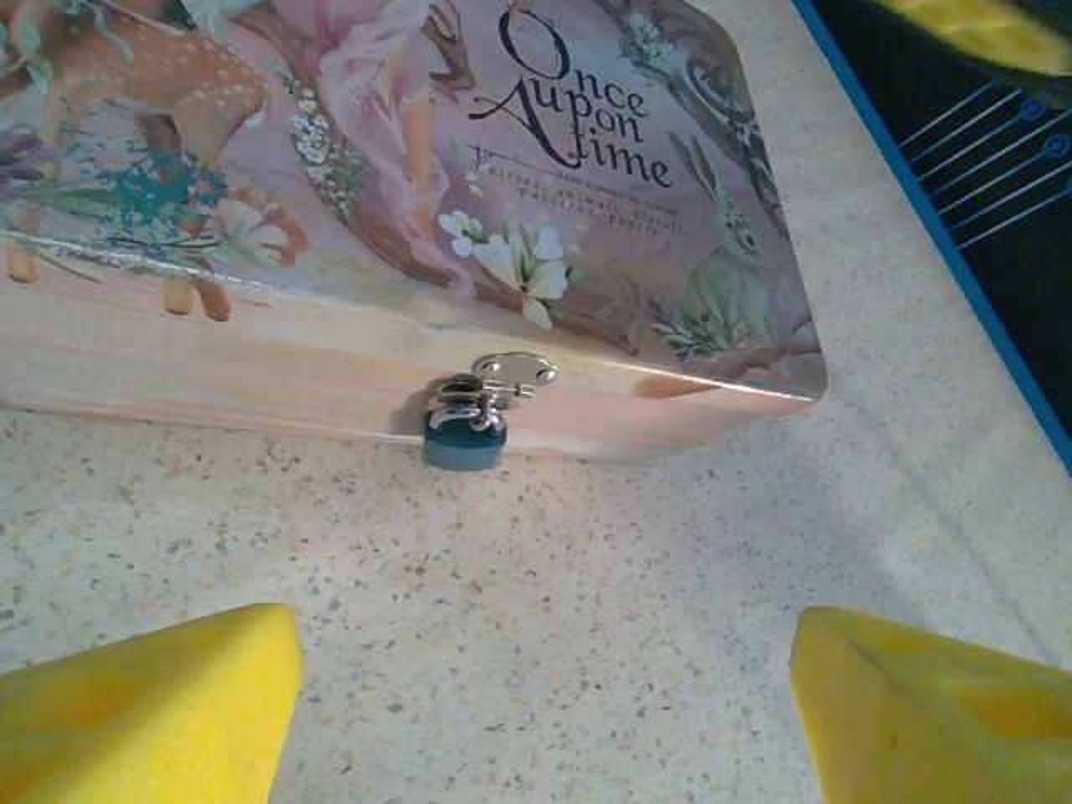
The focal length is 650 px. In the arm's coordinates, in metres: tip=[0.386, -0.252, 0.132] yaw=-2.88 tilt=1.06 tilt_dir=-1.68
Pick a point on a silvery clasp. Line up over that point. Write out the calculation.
Silvery clasp: at (506, 372)
Going straight down, the gripper lands at: (319, 686)
Gap right in the image ≈ 0.017 m
Gap up in the image ≈ 0.071 m
Image right, in the arm's axes = (cos(yaw), sin(yaw)) = (cos(-2.88), sin(-2.88)) = (-0.966, -0.259)
Image up, in the arm's axes = (-sin(yaw), cos(yaw)) = (0.259, -0.966)
Move = gap right × image right + gap up × image up = 0.017 × (-0.966, -0.259) + 0.071 × (0.259, -0.966) = (0.002, -0.073) m
Target = tip + move = (0.386, -0.252) + (0.002, -0.073) = (0.388, -0.325) m
Length of the move = √(0.002² + (-0.073)²) = 0.073 m
Lined up before the move (within 0.02 m)? 0.073 ≥ 0.02, so no
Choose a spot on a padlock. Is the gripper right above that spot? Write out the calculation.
Padlock: at (466, 439)
Going straight down, the gripper lands at: (319, 686)
Gap right in the image ≈ 0.022 m
Gap up in the image ≈ 0.066 m
Image right, in the arm's axes = (cos(yaw), sin(yaw)) = (cos(-2.88), sin(-2.88)) = (-0.966, -0.259)
Image up, in the arm's axes = (-sin(yaw), cos(yaw)) = (0.259, -0.966)
Move = gap right × image right + gap up × image up = 0.022 × (-0.966, -0.259) + 0.066 × (0.259, -0.966) = (-0.004, -0.069) m
Target = tip + move = (0.386, -0.252) + (-0.004, -0.069) = (0.382, -0.321) m
Length of the move = √((-0.004)² + (-0.069)²) = 0.069 m
Lined up (within 0.02 m)? 0.069 ≥ 0.02, so no
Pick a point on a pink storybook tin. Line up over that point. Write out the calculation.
Pink storybook tin: at (505, 201)
Going straight down, the gripper lands at: (319, 686)
Gap right in the image ≈ 0.007 m
Gap up in the image ≈ 0.113 m
Image right, in the arm's axes = (cos(yaw), sin(yaw)) = (cos(-2.88), sin(-2.88)) = (-0.966, -0.259)
Image up, in the arm's axes = (-sin(yaw), cos(yaw)) = (0.259, -0.966)
Move = gap right × image right + gap up × image up = 0.007 × (-0.966, -0.259) + 0.113 × (0.259, -0.966) = (0.023, -0.111) m
Target = tip + move = (0.386, -0.252) + (0.023, -0.111) = (0.409, -0.363) m
Length of the move = √(0.023² + (-0.111)²) = 0.113 m
Lined up before the move (within 0.02 m)? 0.113 ≥ 0.02, so no
